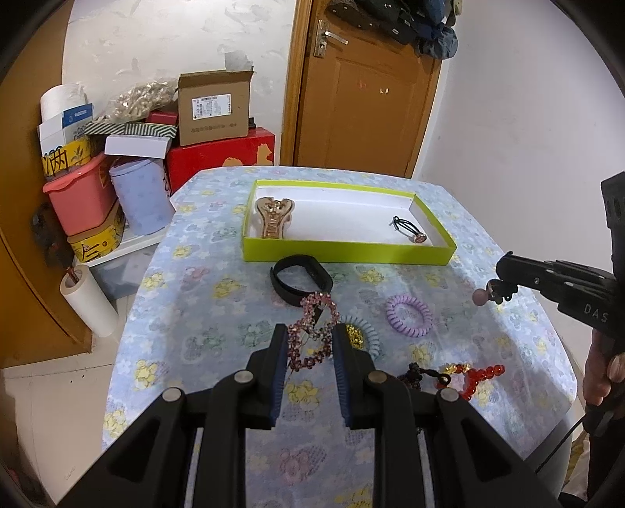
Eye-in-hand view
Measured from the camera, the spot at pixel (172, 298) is 21.7 centimetres away.
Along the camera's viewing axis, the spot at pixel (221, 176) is 42.7 centimetres out.
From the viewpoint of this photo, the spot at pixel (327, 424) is 15.3 centimetres away.
